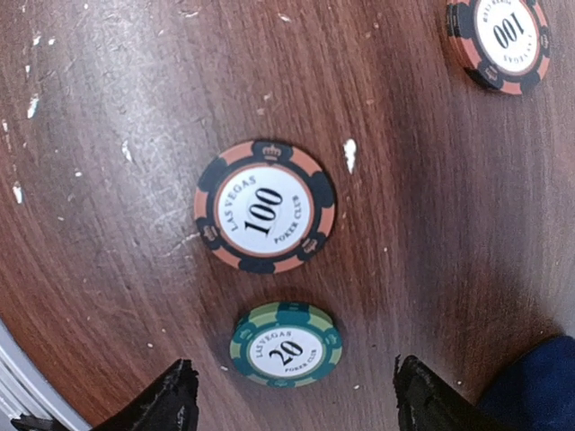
[INFO] true distance the point at <136, 337> to the point at <384, 107>: 12.0 cm.
[INFO] the point at <136, 337> camera depth: 10.3 cm.
[INFO] the point at <71, 131> observed depth: 7.5 cm.
